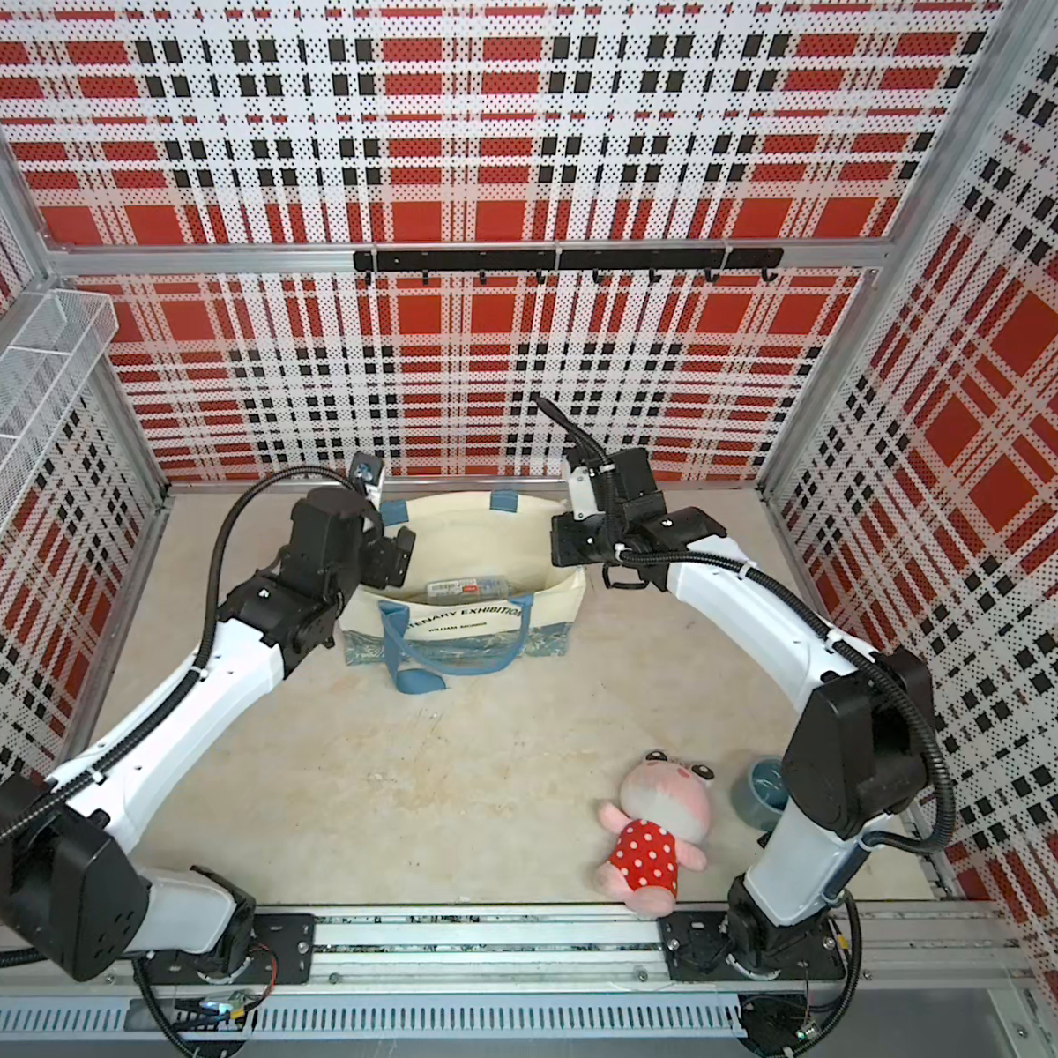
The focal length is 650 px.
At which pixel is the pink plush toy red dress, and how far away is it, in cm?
(660, 817), 78.6 cm
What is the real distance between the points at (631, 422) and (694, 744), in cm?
58.7
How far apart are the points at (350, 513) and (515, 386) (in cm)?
64.3
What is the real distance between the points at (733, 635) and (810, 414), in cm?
72.1
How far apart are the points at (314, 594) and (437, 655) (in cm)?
44.4
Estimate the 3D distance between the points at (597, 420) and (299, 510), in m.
0.776
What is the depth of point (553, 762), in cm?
89.9
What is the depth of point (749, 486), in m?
1.260
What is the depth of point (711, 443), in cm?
121.8
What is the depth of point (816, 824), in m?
0.513
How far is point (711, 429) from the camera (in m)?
1.196
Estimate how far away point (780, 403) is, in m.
1.135
